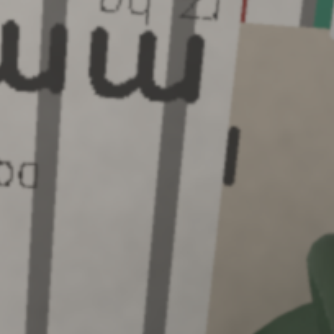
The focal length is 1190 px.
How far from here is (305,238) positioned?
249mm

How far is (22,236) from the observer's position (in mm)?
247

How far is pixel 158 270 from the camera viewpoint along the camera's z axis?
0.250 m

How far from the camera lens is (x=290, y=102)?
23.8cm

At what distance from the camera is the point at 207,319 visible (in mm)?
255
